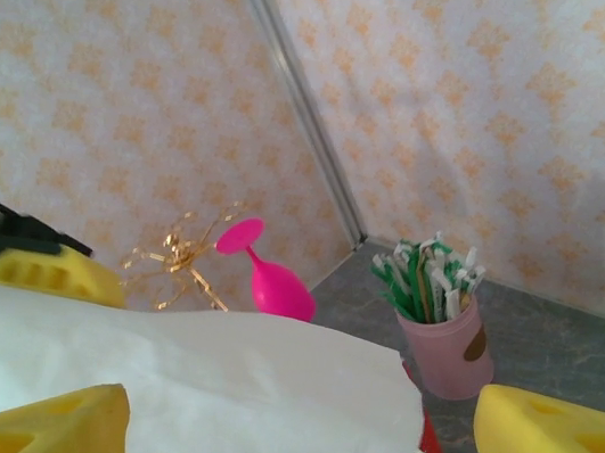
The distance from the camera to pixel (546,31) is 0.497 meters.
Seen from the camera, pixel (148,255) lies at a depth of 0.820 meters.
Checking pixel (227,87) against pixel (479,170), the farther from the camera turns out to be pixel (227,87).
